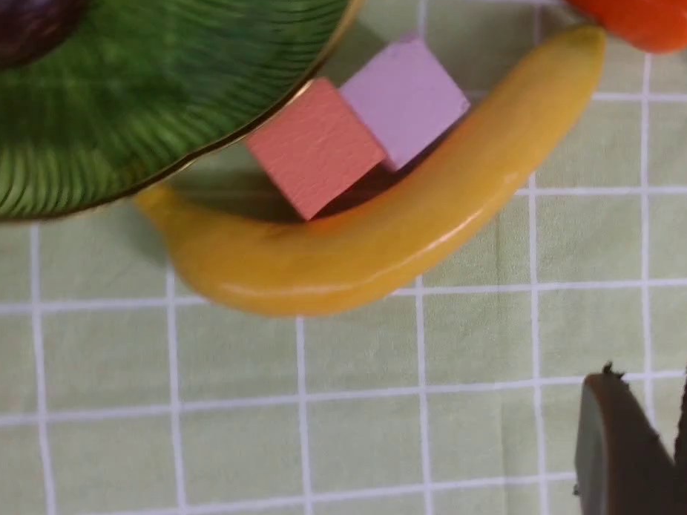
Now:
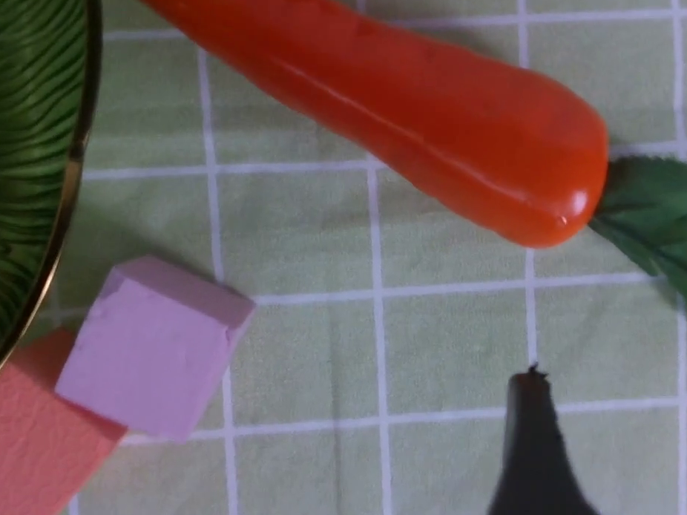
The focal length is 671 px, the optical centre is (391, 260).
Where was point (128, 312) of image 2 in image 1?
[398, 57]
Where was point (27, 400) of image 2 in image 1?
[326, 112]
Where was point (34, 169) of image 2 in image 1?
out of view
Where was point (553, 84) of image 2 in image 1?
out of view
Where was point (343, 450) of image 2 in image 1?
[506, 210]
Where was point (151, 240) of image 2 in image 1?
[379, 39]
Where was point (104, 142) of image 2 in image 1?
out of view
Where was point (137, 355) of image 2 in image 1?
[401, 89]
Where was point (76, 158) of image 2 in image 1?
out of view
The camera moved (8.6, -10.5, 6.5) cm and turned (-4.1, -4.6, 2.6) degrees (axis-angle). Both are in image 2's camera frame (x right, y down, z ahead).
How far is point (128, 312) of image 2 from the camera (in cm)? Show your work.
Match in image 1: (398, 57)
Lens distortion: small
With the camera's turn undone = (398, 57) rotated by (4.1, 4.6, -2.6) degrees = (442, 1)
Disparity in x = 442 − 128 = 314 px
Pixels from centre = 442 − 391 = 51 px
Depth = (focal length × move right − pixels from centre × move ahead) / disparity = (671 × 8.6 − 51 × 6.5) / 314 = (5770.6 − 331.5) / 314 = 5439.1 / 314 = 17.3 cm
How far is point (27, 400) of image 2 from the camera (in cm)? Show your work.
Match in image 1: (326, 112)
Lens distortion: small
With the camera's turn undone = (326, 112) rotated by (4.1, 4.6, -2.6) degrees = (372, 64)
Disparity in x = 372 − 27 = 345 px
Pixels from centre = 372 − 391 = -19 px
Depth = (focal length × move right − pixels from centre × move ahead) / disparity = (671 × 8.6 − (-19) × 6.5) / 345 = (5770.6 − (-123.5)) / 345 = 5894.1 / 345 = 17.1 cm
